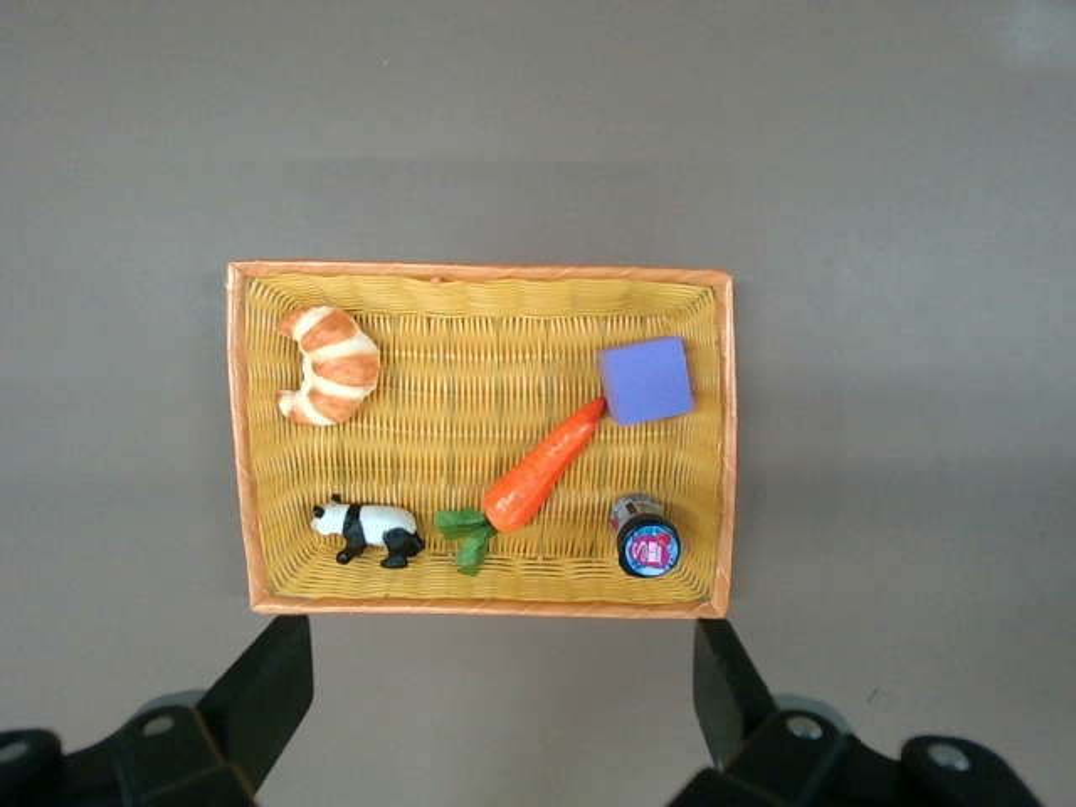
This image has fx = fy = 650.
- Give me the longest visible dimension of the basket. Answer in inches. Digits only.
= 16
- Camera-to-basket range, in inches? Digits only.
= 22
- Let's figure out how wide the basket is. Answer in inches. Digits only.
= 11
